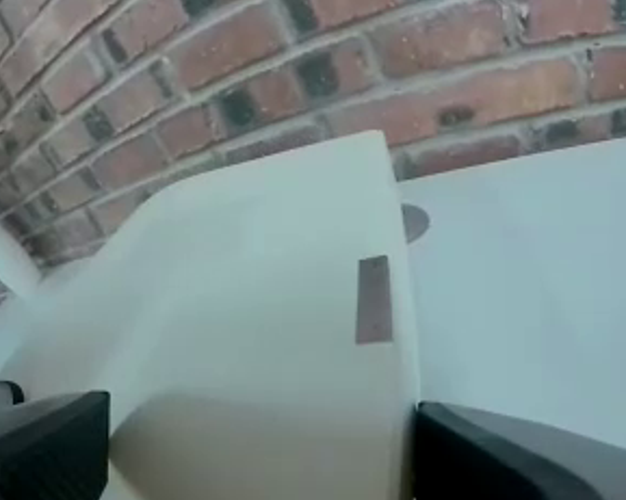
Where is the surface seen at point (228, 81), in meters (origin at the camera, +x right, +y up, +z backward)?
(-0.076, 0.161, -0.281)

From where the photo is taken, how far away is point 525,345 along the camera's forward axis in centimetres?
16.1

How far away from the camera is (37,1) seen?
8.85 inches

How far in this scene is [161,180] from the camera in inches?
14.35

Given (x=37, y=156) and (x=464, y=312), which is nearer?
(x=464, y=312)

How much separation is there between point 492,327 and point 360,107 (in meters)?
0.212

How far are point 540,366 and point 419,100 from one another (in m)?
0.227

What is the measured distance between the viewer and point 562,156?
25.7 cm

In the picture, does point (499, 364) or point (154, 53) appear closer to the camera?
point (499, 364)

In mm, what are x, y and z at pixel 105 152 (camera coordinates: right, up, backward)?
(-256, 124, -347)

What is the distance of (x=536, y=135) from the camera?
27.3cm

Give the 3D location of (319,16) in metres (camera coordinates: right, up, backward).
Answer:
(0.011, 0.193, -0.238)

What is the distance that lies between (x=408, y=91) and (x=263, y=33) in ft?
0.446

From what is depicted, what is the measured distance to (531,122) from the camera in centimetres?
26.7

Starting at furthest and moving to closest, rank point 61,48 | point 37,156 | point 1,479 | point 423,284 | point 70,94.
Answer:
point 37,156 → point 70,94 → point 61,48 → point 423,284 → point 1,479

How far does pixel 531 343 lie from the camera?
16.1cm

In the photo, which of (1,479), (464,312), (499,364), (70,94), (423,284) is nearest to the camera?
(1,479)

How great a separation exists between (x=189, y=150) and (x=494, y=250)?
1.003ft

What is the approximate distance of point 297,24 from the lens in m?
0.244

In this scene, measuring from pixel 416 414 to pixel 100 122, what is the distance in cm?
41.3

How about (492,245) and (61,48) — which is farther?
(61,48)

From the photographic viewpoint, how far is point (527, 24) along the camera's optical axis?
21.7 cm

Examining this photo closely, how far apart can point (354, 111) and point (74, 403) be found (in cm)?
29.5
